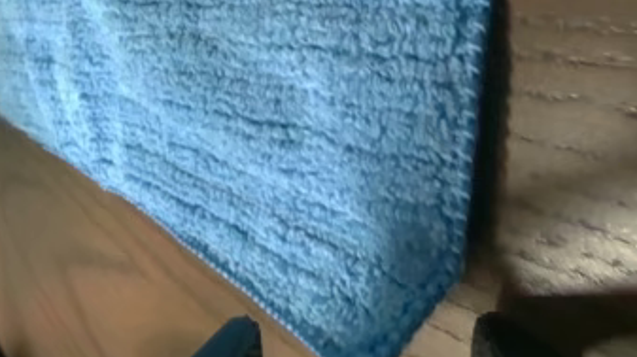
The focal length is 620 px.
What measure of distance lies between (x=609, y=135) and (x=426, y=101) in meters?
0.028

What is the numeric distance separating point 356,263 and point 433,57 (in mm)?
42

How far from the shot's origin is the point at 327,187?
0.369 feet

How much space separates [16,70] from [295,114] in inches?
7.41

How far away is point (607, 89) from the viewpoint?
0.230 ft

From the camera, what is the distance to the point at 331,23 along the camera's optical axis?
10.3cm

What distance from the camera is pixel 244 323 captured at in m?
0.094

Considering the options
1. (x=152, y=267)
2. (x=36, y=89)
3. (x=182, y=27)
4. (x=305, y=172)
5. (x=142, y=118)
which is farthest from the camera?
(x=36, y=89)

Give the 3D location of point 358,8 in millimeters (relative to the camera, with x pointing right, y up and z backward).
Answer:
(7, 27, -97)

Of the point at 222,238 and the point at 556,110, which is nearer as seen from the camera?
the point at 556,110

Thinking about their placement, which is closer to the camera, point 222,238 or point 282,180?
point 282,180

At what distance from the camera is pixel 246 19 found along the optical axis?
0.121 metres

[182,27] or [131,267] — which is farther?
[131,267]

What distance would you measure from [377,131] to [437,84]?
0.049 feet

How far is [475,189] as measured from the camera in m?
0.090

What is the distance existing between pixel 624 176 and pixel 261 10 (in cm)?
7.3

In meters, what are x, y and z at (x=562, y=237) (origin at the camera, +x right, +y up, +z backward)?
(0.033, -0.008, -0.081)

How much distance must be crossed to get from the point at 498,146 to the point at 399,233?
0.95 inches

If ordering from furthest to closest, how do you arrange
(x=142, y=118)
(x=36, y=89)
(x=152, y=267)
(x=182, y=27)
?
(x=36, y=89) → (x=152, y=267) → (x=142, y=118) → (x=182, y=27)

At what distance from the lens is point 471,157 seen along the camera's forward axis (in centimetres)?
8.7

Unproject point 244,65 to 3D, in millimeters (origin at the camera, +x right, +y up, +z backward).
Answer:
(-15, 23, -125)

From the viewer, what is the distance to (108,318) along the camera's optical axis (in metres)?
0.258

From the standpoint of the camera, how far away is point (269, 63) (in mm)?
118
